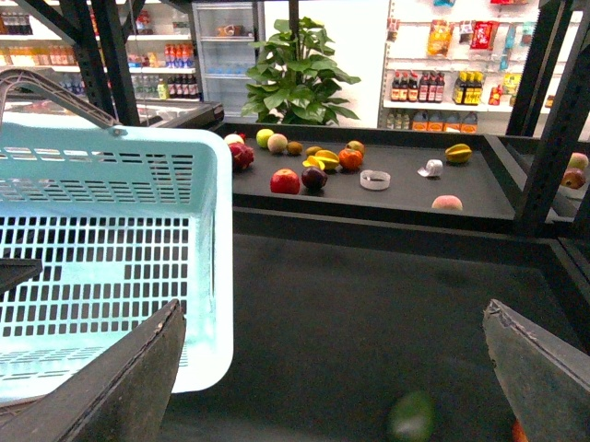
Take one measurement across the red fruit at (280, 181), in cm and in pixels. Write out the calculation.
Actual size: about 8.9 cm
Edge pixels: (270, 181), (299, 181)
Apparent size = 299 - 270 = 29 px
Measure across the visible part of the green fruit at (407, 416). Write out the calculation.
Actual size: about 6.0 cm
Edge pixels: (388, 416), (434, 416)
Apparent size = 434 - 388 = 46 px
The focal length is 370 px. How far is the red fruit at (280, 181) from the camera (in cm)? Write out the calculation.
Distance from the camera = focal length * actual size / apparent size = 370 * 8.9 / 29 = 113.6 cm
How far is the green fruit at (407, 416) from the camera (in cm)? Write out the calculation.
Distance from the camera = focal length * actual size / apparent size = 370 * 6.0 / 46 = 48.3 cm
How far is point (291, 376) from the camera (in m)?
0.588
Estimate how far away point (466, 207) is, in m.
1.075
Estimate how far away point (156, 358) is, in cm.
8.2
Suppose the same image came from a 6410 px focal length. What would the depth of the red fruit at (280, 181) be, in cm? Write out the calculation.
Distance from the camera = focal length * actual size / apparent size = 6410 * 8.9 / 29 = 1967.2 cm
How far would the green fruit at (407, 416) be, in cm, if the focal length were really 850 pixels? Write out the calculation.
Distance from the camera = focal length * actual size / apparent size = 850 * 6.0 / 46 = 110.9 cm
